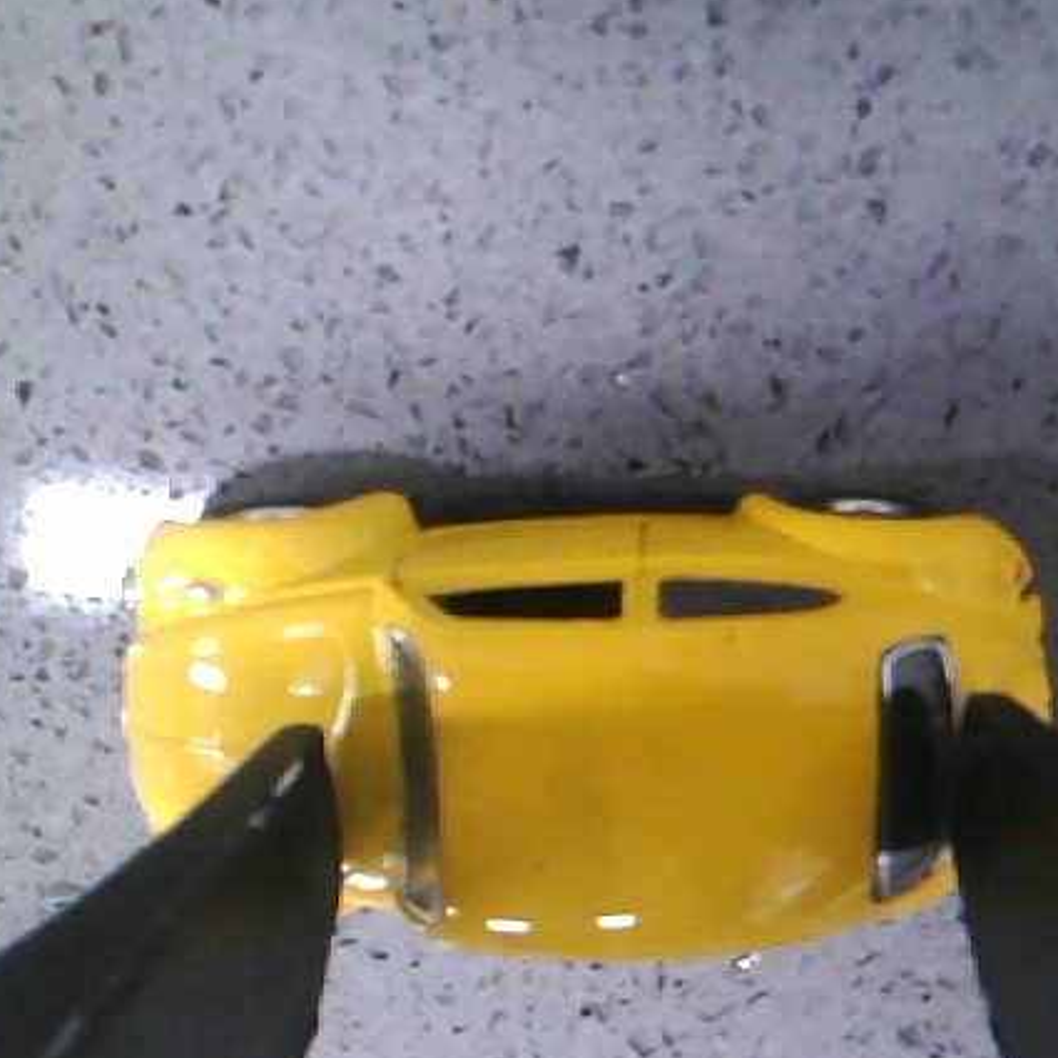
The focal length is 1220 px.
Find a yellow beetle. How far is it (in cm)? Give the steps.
Pixel: (628, 735)
Edge pixels: (587, 516), (587, 957)
Apparent span = 957 − 516 = 441 px
Physical span ≈ 4.4 cm
Distance = focal length × physical span / apparent span = 1220 × 4.4 / 441 = 12.2 cm
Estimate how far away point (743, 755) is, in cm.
11.7
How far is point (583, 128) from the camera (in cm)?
14.3
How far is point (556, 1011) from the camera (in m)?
0.161
